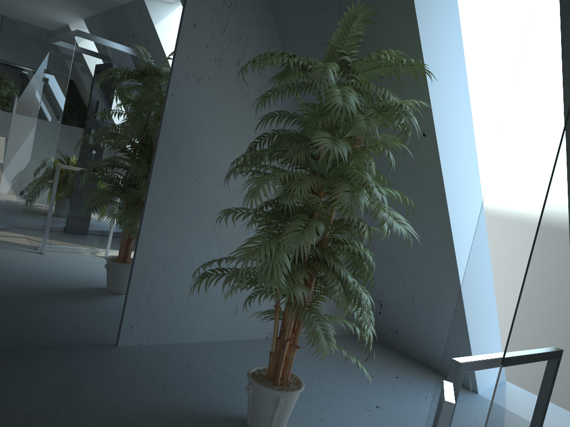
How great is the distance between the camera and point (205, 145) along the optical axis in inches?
121

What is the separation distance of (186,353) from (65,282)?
861 millimetres

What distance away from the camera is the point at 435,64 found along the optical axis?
2.52 metres

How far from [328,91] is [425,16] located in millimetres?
940

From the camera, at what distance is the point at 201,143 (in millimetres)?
3053

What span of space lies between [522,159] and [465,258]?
102 inches

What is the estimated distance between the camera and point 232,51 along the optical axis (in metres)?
3.06

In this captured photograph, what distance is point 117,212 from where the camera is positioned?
284 centimetres

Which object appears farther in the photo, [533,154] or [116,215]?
[116,215]

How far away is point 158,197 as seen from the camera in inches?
116

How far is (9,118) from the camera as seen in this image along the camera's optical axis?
2418 mm

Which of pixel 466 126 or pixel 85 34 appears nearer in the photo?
pixel 85 34

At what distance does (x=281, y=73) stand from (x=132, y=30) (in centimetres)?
107

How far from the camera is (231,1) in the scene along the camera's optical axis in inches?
118

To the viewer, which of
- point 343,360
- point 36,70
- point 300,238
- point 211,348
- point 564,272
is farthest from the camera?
point 343,360

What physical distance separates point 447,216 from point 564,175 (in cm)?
233

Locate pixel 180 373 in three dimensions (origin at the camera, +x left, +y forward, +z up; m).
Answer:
(0.59, 2.81, -0.91)

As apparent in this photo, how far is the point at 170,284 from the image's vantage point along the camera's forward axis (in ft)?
10.2

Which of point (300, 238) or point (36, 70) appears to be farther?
point (36, 70)

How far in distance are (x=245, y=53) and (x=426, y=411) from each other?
2496 mm

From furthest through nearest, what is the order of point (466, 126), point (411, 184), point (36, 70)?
1. point (411, 184)
2. point (466, 126)
3. point (36, 70)

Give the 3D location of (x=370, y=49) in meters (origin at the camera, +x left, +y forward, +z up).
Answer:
(-0.47, 2.69, 0.90)

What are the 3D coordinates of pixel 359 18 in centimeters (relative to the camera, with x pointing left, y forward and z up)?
(-32, 208, 83)
